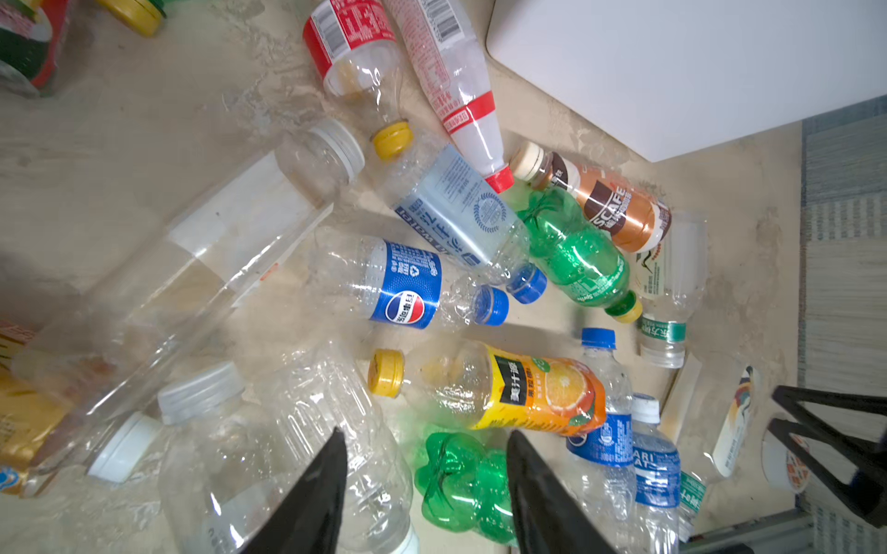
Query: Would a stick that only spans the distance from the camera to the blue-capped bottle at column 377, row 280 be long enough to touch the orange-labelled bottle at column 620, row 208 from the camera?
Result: no
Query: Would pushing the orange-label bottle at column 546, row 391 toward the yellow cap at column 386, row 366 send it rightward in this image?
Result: no
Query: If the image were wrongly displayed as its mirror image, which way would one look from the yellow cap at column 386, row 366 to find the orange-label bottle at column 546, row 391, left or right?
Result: left
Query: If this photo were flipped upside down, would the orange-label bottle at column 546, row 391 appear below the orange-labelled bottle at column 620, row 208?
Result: no
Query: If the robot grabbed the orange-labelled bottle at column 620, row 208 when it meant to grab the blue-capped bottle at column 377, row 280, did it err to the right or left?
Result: right
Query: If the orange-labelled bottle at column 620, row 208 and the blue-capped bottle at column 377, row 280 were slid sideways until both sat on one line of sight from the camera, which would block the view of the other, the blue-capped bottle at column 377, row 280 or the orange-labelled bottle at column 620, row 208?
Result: the blue-capped bottle
